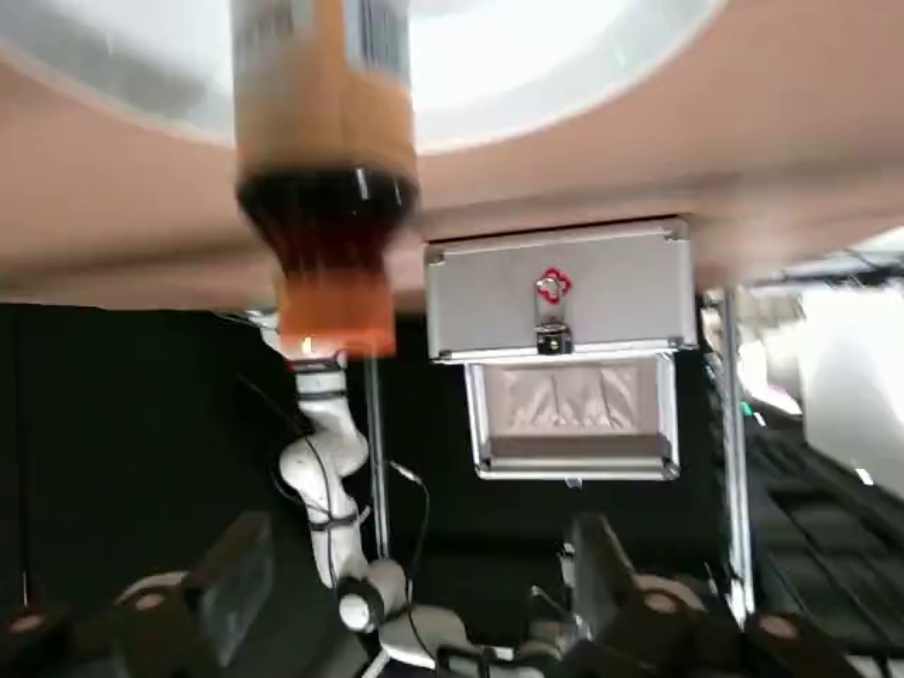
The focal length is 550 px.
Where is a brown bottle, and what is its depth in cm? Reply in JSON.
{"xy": [328, 184], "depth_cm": 11.9}
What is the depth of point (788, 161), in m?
0.35
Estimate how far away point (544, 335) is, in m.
0.50
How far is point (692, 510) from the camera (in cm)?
164.9
